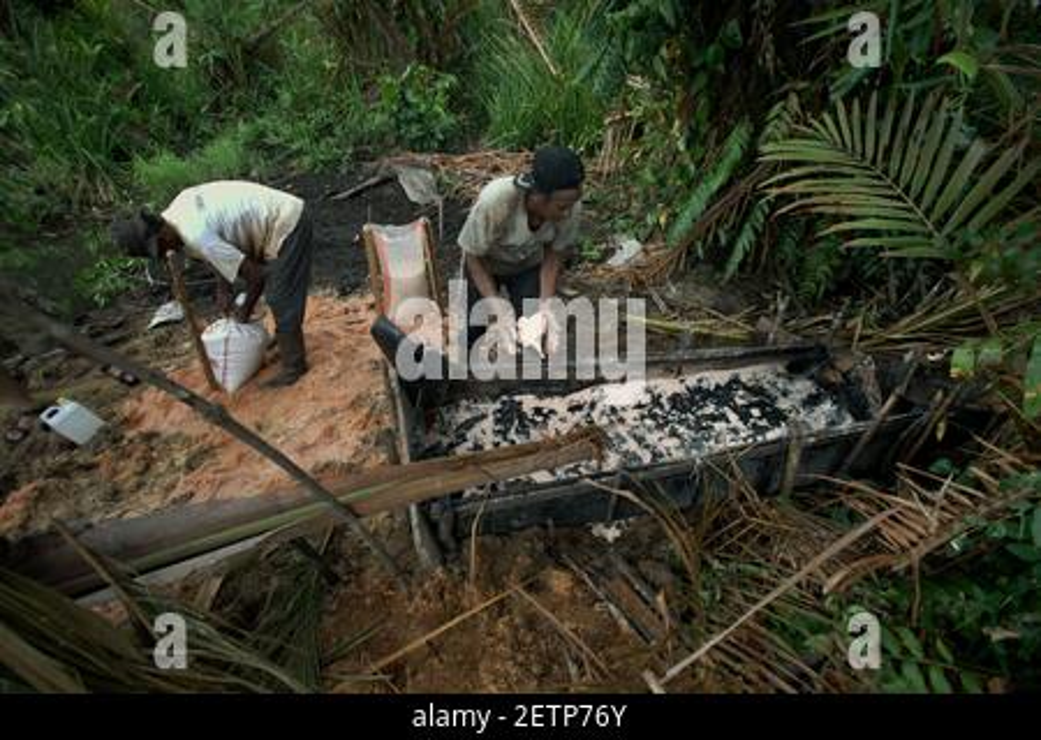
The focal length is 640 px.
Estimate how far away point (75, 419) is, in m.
3.62
